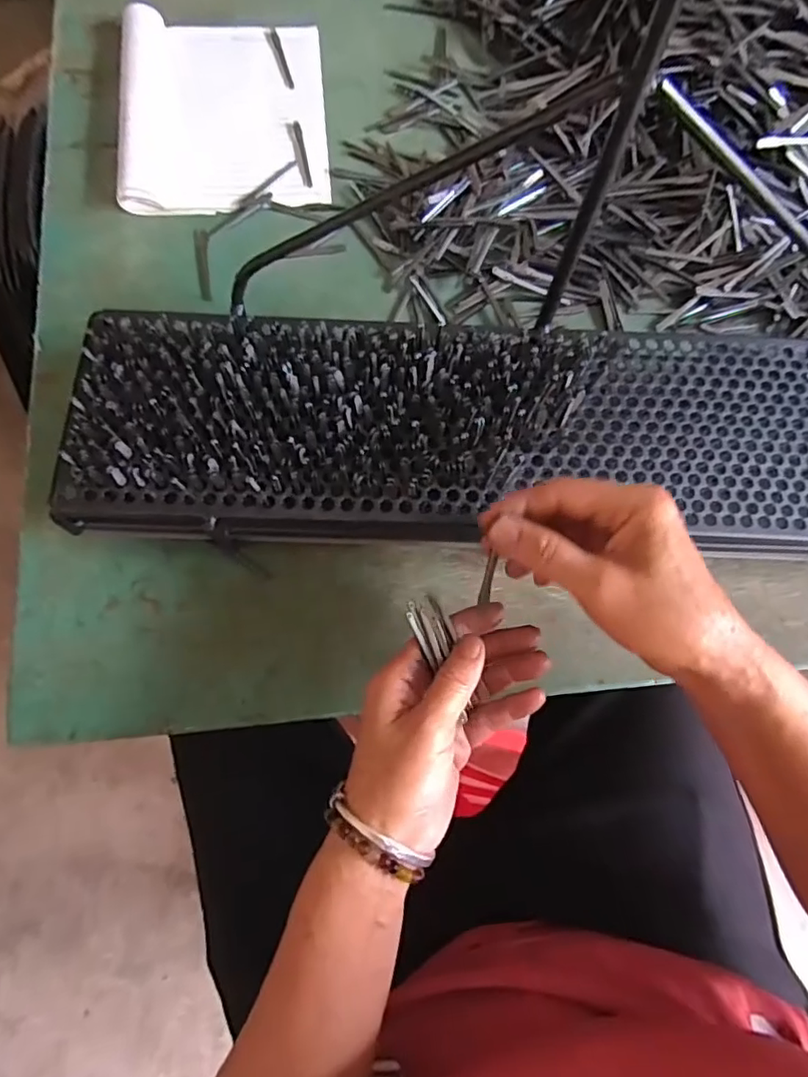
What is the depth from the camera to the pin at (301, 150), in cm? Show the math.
Edge pixels: (293, 122), (309, 187)
Real size parallel to the image plane ≈ 5.8 cm
Size in the image = √((309 - 293)² + (187 - 122)²) = 67 px
Focal length ≈ 580 px
Distance from the camera = focal length · real size / size in the image = 580 · 5.8 / 67 = 50.2 cm
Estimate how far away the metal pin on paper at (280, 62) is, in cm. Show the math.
Edge pixels: (268, 29), (293, 89)
Real size parallel to the image plane ≈ 5.8 cm
Size in the image = √((293 - 268)² + (89 - 29)²) = 65 px
Distance from the camera = focal length · real size / size in the image = 580 · 5.8 / 65 = 51.8 cm
